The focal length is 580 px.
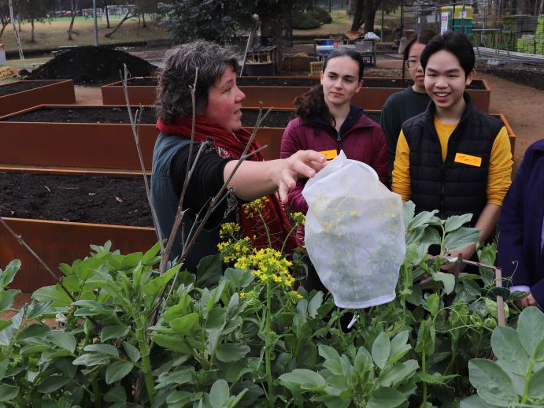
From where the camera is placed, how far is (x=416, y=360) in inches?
37.5

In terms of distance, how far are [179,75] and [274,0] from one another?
41.3 ft

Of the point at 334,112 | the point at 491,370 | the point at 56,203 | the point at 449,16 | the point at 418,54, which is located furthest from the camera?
the point at 449,16

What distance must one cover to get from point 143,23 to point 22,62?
26.1 meters

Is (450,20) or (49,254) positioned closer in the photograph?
(49,254)

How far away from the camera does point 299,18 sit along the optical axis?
36828 mm

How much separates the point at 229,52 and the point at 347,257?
131 centimetres

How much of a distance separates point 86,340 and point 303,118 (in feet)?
6.86

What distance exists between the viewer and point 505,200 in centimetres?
236

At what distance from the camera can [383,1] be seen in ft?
90.4

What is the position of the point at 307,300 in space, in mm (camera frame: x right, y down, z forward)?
(71, 192, 1162)

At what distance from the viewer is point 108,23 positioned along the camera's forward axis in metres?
46.1

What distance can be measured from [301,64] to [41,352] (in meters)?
16.7

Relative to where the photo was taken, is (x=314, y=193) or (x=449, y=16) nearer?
(x=314, y=193)

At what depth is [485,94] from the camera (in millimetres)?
8508

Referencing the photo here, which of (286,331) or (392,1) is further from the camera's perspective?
(392,1)

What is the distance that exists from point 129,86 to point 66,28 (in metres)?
39.3

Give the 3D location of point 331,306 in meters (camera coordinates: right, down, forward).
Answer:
(0.11, 0.19, 1.11)

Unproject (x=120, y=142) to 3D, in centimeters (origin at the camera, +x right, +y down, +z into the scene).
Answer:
(-193, -78, 745)

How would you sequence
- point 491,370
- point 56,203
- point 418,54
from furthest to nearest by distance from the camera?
1. point 56,203
2. point 418,54
3. point 491,370

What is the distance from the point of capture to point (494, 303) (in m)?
1.06

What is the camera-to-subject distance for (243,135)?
2.37m

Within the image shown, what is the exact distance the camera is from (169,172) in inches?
75.5
